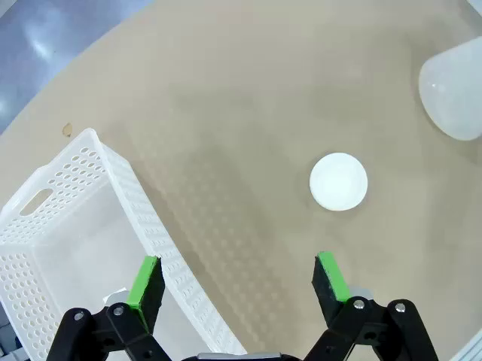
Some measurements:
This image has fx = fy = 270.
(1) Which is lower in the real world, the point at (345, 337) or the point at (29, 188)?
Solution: point at (29, 188)
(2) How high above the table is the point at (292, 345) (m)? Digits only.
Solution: 0.000
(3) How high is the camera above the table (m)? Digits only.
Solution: 0.254
